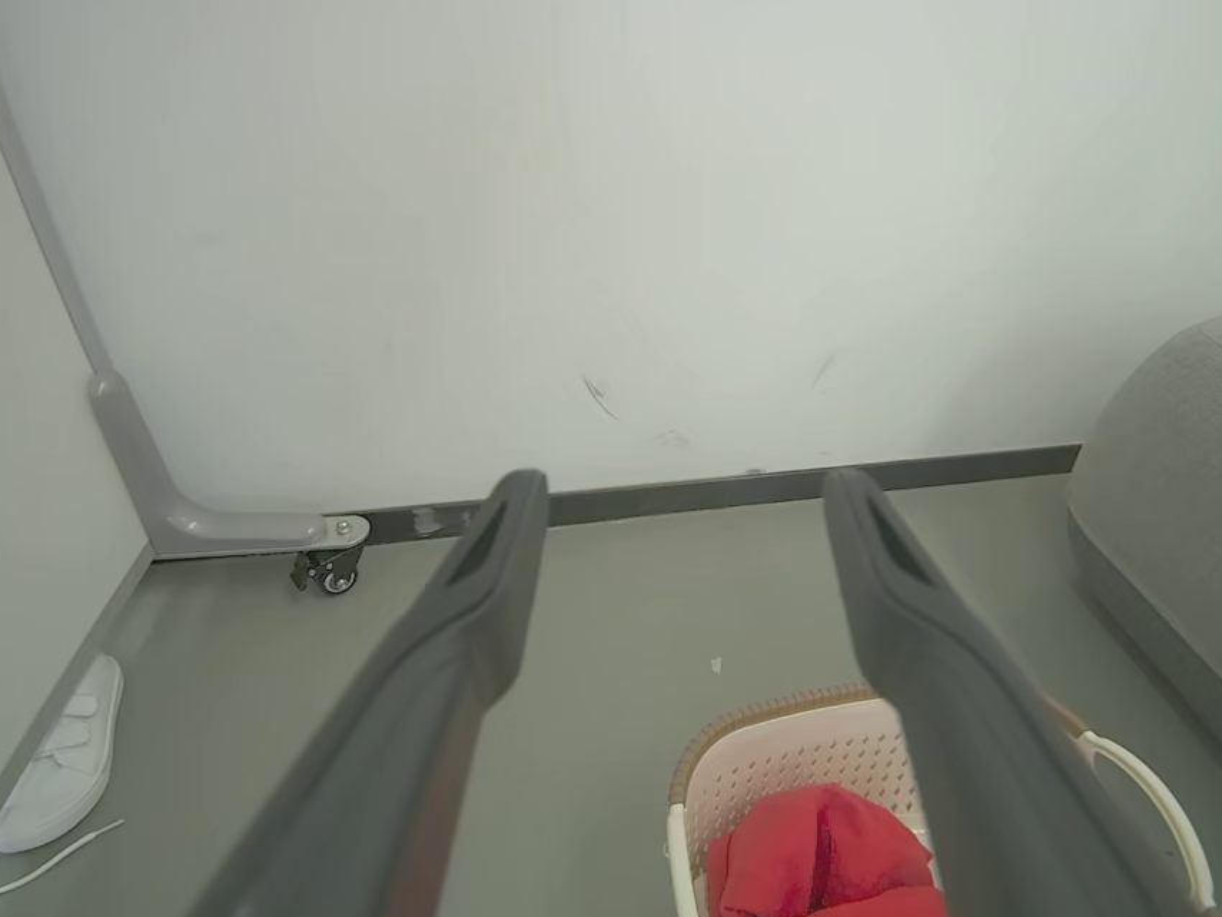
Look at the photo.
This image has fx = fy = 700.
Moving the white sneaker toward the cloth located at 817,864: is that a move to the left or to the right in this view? right
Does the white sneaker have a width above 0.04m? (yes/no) yes
